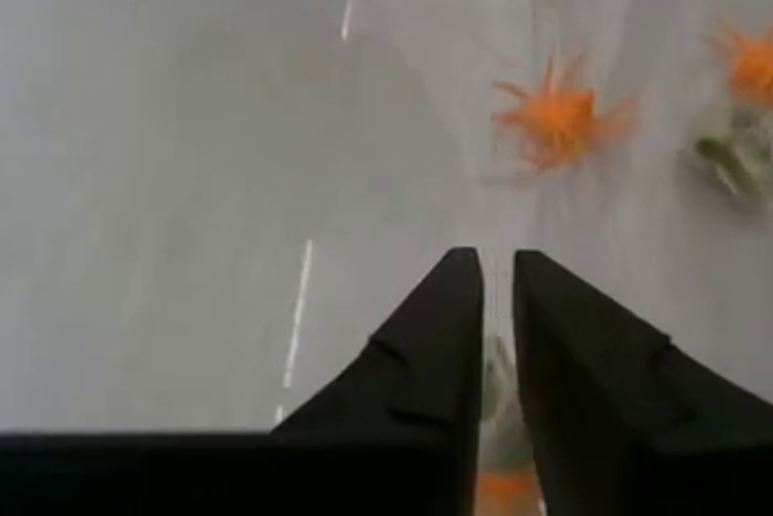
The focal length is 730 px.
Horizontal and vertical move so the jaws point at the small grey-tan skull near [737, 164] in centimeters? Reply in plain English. 5.3 cm to the right and 0.2 cm up, roughly.
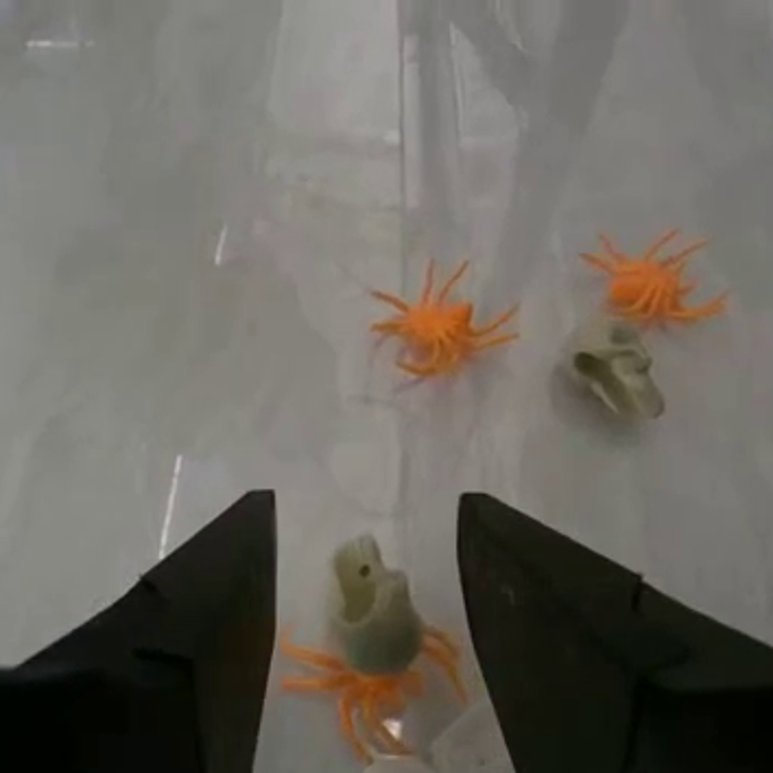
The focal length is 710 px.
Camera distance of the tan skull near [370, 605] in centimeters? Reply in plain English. Its depth is about 12.4 cm.
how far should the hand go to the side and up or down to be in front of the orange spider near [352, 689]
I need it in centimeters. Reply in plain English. That's 0.2 cm to the left and 3.3 cm down.
